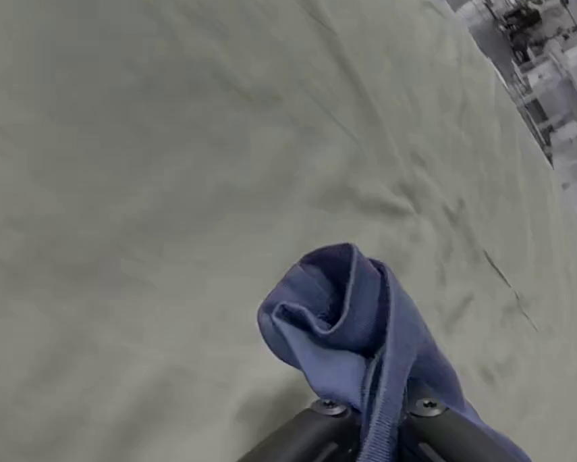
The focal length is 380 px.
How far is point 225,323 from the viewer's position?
0.575 ft

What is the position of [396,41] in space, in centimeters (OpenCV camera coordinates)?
(13.2, -24.8, 44.7)

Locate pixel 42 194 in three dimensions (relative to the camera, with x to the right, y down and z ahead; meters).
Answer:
(-0.104, -0.013, 0.142)

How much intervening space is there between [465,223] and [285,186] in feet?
0.762

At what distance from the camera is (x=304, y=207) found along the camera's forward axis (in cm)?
23.3

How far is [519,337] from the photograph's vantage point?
0.364 m

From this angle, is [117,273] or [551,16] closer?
[117,273]

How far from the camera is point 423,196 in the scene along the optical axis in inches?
13.04

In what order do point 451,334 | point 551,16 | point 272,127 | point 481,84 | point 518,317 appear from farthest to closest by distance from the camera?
point 551,16, point 481,84, point 518,317, point 451,334, point 272,127

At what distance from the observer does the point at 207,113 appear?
21.3cm

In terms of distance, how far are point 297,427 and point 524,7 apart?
7790 mm

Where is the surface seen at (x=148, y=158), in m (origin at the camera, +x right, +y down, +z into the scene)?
(-0.070, -0.034, 0.181)

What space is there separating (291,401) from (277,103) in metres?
0.184

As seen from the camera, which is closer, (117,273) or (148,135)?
(117,273)

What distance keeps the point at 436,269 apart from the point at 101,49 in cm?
28.5

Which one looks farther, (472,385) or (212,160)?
(472,385)

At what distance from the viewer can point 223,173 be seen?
20.5 cm

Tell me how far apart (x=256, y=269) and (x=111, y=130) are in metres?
0.100

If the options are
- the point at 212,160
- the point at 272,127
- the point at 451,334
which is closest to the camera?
the point at 212,160

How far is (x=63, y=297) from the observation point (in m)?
0.135

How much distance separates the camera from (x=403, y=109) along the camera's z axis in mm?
375

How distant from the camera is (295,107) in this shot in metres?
0.263

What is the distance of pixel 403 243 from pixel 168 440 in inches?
8.36
